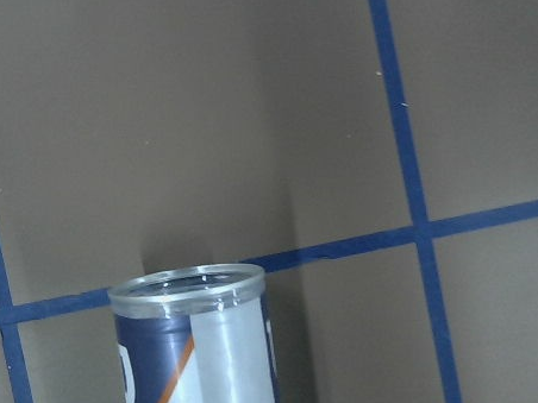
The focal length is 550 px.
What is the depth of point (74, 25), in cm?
30.0
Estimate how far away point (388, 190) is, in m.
0.313
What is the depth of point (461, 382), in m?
0.317
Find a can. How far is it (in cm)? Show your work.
Position in the image: (196, 354)
Opposite edges: (126, 402), (276, 383)
Size in the image = sqrt((276 - 126)^2 + (402 - 383)^2) = 151 px
Physical size ≈ 7.0 cm
Distance = focal length * physical size / size in the image = 550 * 7.0 / 151 = 25.5 cm
